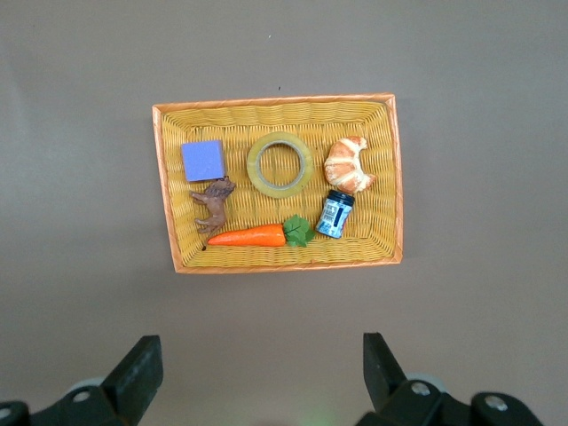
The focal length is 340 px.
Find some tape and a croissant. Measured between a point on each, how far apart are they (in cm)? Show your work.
Tape: at (279, 138), depth ≈ 59.5 cm
Croissant: at (343, 172), depth ≈ 58.1 cm
Gap in the image plane ≈ 12.6 cm
Depth gap = 59.5 - 58.1 = 1.4 cm
Distance = sqrt(gap in the image plane^2 + depth gap^2) = sqrt(12.6^2 + 1.4^2) = 12.7 cm
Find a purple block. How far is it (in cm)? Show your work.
Location: (204, 161)
Edge pixels: (201, 141), (205, 180)
Size in pixels = sqrt((205 - 201)^2 + (180 - 141)^2) = 39 px
True size ≈ 6.2 cm
Distance from the camera = focal length * true size / size in pixels = 340 * 6.2 / 39 = 54.1 cm
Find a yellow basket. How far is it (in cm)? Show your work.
Location: (322, 120)
Edge pixels: (163, 190), (401, 178)
Size in pixels = sqrt((401 - 163)^2 + (190 - 178)^2) = 238 px
True size ≈ 39.3 cm
Distance from the camera = focal length * true size / size in pixels = 340 * 39.3 / 238 = 56.1 cm
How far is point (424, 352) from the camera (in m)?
0.680
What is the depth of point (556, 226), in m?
0.648
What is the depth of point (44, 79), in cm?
60.0
